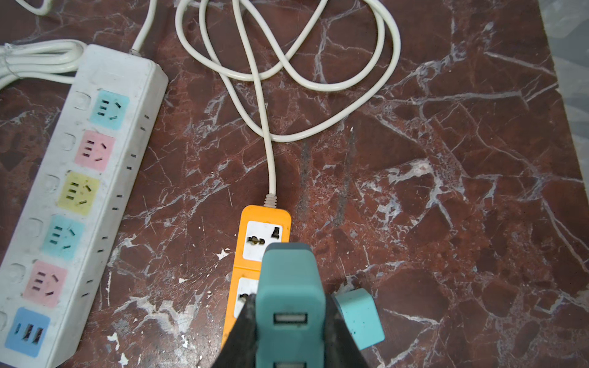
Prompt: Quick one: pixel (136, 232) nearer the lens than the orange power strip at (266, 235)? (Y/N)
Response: N

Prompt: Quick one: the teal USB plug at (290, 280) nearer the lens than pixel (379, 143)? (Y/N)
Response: Y

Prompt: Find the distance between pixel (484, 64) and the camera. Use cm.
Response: 24.5 cm

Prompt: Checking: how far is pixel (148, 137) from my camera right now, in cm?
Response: 23.7 cm

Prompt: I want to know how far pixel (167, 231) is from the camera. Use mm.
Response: 230 mm

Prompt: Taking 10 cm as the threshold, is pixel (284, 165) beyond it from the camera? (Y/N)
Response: Y

